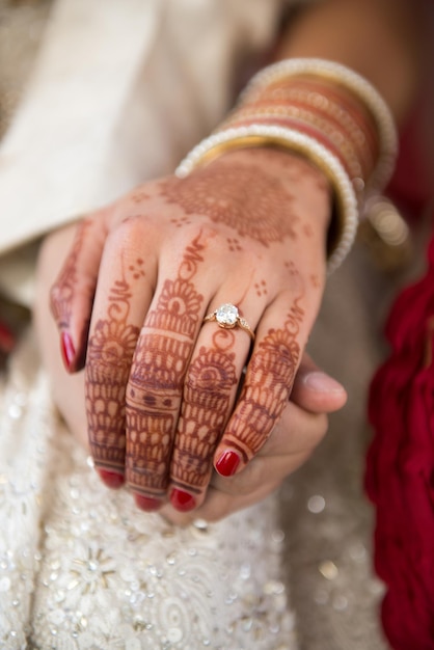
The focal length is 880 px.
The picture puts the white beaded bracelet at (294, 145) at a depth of thirty-seven centimetres.
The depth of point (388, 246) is fifty centimetres.
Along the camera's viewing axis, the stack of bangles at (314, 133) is thirty-seven centimetres out.
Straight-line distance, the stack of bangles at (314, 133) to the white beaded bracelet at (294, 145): one centimetre.
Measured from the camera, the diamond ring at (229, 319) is twenty-nine centimetres away.
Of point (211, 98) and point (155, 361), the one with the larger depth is point (211, 98).
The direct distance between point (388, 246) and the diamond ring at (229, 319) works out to twenty-four centimetres.
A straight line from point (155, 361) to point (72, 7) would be twenty-five centimetres long.
